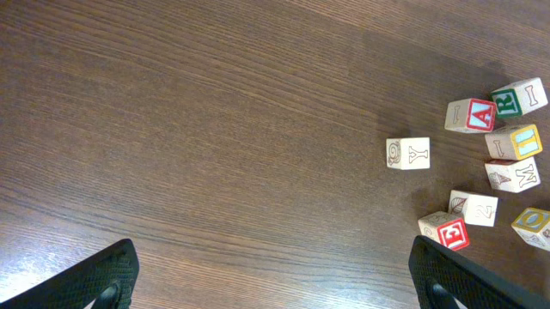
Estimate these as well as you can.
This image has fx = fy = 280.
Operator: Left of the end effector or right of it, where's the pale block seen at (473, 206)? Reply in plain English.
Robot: In this image, the pale block seen at (473, 206) sits on the gripper's right.
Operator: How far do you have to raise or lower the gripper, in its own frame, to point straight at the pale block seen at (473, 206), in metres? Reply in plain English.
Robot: The up/down move of the end effector in its own frame that lines it up with the pale block seen at (473, 206) is 0.098 metres down.
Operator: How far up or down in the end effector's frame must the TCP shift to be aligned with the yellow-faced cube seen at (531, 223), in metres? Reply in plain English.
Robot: The up/down move of the end effector in its own frame that lines it up with the yellow-faced cube seen at (531, 223) is 0.127 metres down.
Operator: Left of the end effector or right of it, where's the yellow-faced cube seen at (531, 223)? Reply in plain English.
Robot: In this image, the yellow-faced cube seen at (531, 223) sits on the gripper's right.
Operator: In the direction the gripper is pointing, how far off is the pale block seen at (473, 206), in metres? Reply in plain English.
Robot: Depth-wise, along the approach, the pale block seen at (473, 206) lies in front of the fingers by 0.158 metres.
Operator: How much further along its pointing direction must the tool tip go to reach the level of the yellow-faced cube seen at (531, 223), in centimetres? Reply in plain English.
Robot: The forward distance from the fingertips along the gripper's axis to the yellow-faced cube seen at (531, 223) is 16.7 centimetres.
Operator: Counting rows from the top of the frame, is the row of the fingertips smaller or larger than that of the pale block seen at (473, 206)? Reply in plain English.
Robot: The row number is larger for the fingertips.
